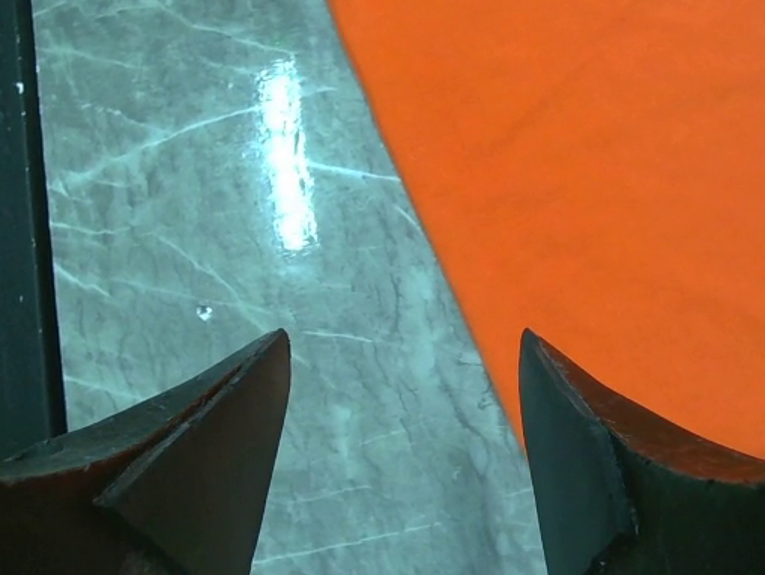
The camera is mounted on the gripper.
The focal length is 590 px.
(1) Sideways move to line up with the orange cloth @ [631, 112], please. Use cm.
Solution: Right by 10.0 cm.
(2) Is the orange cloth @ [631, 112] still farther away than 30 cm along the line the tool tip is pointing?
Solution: No.
